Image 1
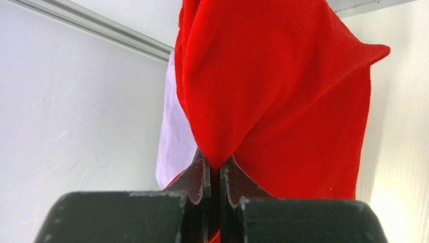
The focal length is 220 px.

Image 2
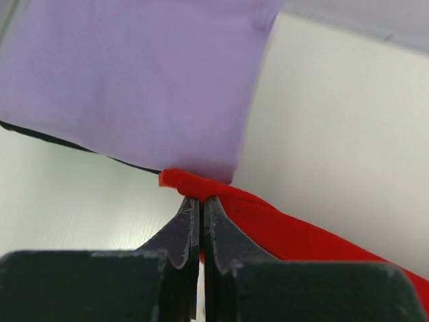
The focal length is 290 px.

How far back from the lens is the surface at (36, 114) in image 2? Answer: About 0.273 metres.
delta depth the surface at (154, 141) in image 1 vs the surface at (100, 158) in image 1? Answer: About 0.090 metres.
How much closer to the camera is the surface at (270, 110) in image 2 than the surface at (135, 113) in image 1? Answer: 0.086 metres.
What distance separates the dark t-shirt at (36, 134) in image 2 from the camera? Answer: About 0.307 metres.
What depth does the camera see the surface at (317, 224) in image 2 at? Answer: About 0.383 metres.
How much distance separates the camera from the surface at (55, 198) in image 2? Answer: About 0.356 metres.
